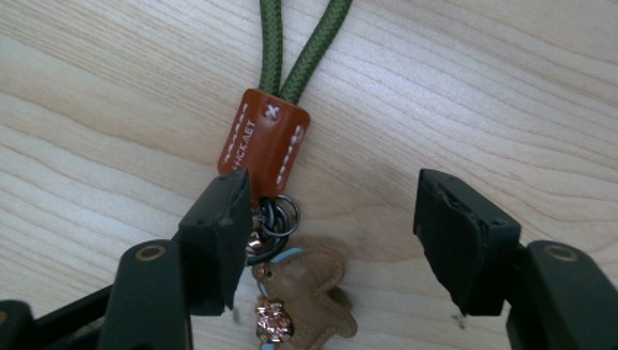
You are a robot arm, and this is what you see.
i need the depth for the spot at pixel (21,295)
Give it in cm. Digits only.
12.9
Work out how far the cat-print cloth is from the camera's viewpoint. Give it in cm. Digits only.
Not in the image.
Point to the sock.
Not in view.
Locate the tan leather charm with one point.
(302,292)
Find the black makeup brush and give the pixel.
Not in frame.
